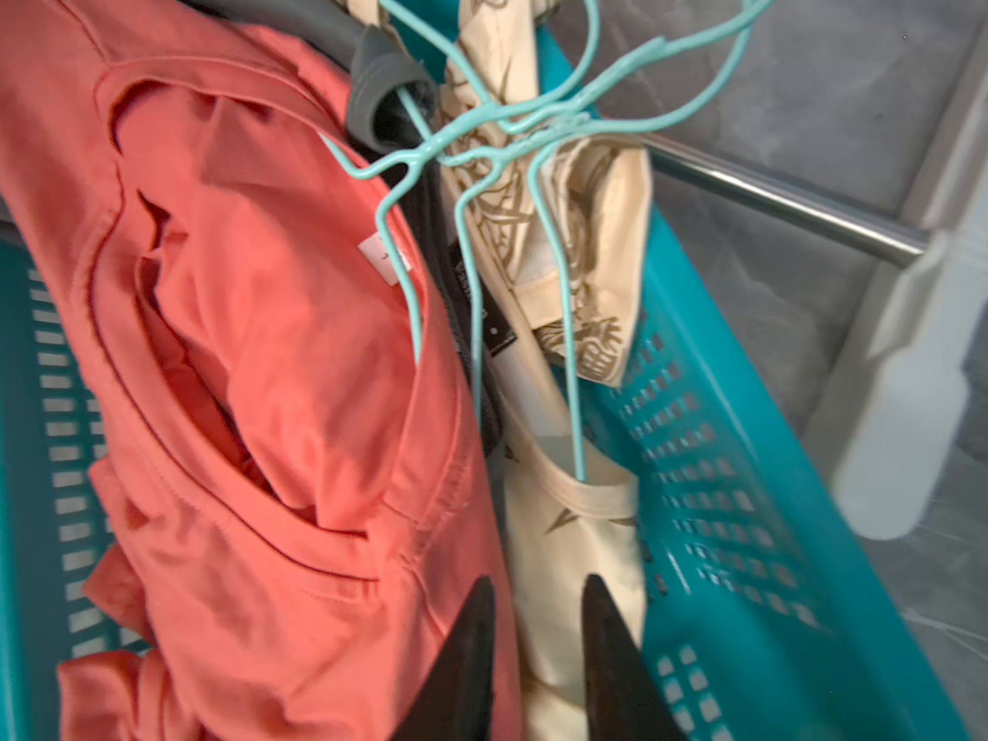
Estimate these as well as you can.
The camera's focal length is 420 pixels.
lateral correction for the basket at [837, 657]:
Right.
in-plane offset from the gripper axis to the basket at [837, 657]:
82 millimeters right; 31 millimeters down.
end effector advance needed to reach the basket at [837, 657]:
7 millimeters.
